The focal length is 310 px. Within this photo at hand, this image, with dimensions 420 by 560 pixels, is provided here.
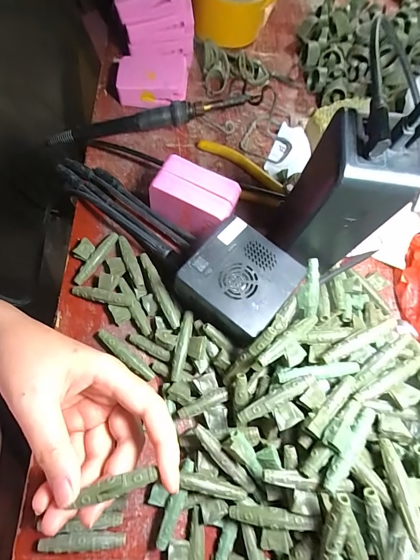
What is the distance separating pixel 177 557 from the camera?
194 millimetres

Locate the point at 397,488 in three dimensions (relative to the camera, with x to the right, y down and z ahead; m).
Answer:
(0.109, 0.122, 0.184)

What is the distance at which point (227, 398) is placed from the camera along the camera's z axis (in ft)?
0.76

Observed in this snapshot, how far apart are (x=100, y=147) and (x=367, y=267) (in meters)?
0.29

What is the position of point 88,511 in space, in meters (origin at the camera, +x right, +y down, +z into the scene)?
(-0.069, 0.132, 0.164)

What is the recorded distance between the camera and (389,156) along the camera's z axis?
0.18 meters

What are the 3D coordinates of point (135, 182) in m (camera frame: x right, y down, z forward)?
(-0.076, -0.096, 0.316)

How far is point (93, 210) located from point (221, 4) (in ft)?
0.88

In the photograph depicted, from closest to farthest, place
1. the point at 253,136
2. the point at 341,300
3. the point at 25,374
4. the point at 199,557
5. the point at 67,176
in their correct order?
the point at 25,374, the point at 199,557, the point at 341,300, the point at 67,176, the point at 253,136

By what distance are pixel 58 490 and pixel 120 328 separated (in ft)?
0.41

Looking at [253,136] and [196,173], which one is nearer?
[196,173]

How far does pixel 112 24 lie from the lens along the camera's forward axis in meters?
0.43

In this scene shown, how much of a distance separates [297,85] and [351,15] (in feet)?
0.41

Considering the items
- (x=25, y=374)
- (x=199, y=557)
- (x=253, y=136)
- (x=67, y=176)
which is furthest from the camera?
(x=253, y=136)

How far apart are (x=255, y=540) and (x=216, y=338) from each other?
0.14m

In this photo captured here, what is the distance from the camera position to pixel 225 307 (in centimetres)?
22.8

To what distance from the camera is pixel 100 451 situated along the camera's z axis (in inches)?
7.72

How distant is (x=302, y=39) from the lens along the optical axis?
424 mm

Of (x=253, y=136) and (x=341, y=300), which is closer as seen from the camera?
(x=341, y=300)

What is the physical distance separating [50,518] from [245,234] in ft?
0.73

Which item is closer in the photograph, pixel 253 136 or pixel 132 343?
pixel 132 343

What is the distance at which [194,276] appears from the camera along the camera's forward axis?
0.760ft

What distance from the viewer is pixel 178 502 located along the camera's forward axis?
20.0 centimetres
